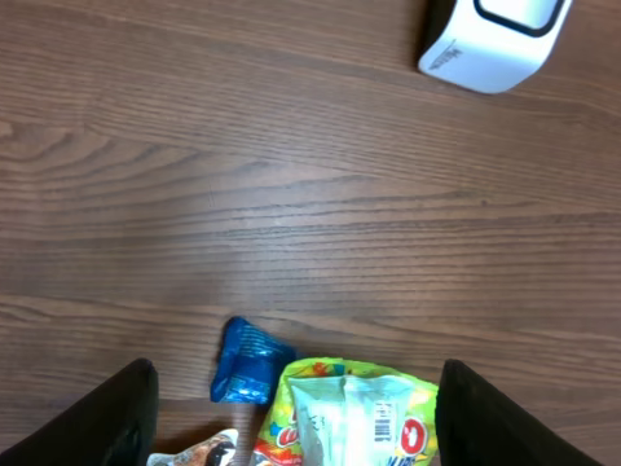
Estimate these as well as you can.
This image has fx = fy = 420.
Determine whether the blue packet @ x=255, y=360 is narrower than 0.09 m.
Yes.
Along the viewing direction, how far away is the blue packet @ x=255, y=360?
31.0 cm.
